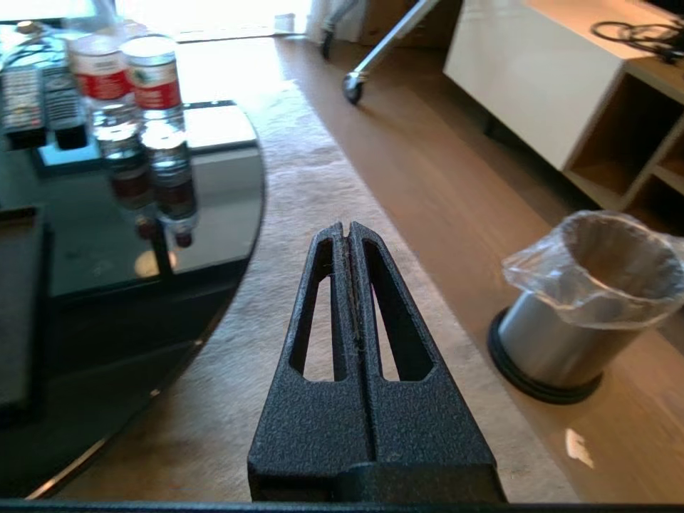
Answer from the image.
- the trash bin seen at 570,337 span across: 23 cm
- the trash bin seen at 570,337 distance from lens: 80 cm
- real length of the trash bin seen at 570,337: 37 cm
